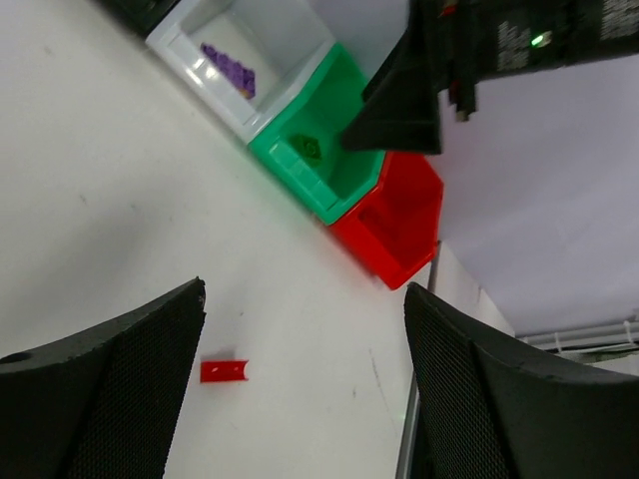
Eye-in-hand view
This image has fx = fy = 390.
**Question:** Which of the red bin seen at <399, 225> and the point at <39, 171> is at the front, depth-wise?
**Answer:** the point at <39, 171>

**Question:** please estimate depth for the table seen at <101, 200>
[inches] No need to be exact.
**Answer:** around 11 inches

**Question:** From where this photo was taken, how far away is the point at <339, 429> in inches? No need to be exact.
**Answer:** around 15 inches

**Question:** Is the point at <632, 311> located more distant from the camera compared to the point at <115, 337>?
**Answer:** yes

